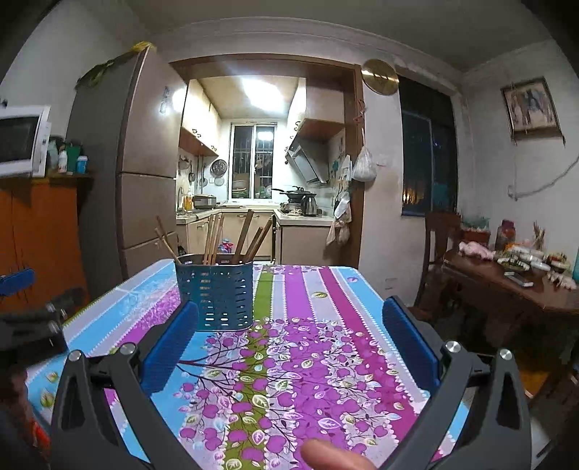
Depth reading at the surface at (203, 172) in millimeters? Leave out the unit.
3347

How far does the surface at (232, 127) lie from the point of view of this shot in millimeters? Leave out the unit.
3362

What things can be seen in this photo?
There is a table with a floral cover, a blue basket with sticks in it, a tall fridge, a microwave, a kitchen with a window, a framed picture, and a cluttered wooden table.

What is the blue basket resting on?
The table with the floral cover

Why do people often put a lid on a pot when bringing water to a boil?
A lid keeps the heat in, so the water boils faster.

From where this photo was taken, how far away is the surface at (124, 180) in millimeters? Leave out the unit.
758

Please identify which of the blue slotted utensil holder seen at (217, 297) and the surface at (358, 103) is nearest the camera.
blue slotted utensil holder seen at (217, 297)

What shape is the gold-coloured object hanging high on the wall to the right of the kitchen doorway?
It is round, like a disc.

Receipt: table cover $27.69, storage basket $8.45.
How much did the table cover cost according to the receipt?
The table cover cost $27.69.

